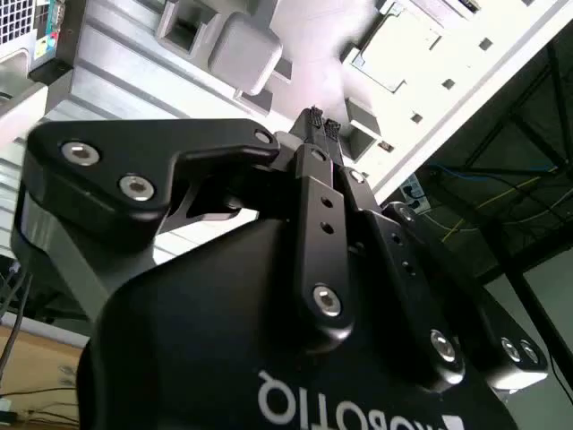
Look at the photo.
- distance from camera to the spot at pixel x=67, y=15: 27.4 centimeters
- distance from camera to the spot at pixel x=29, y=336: 89.0 centimeters
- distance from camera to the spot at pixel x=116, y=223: 7.0 centimeters
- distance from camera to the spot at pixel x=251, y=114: 34.4 centimeters
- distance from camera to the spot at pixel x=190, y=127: 10.0 centimeters
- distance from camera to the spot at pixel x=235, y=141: 10.7 centimeters
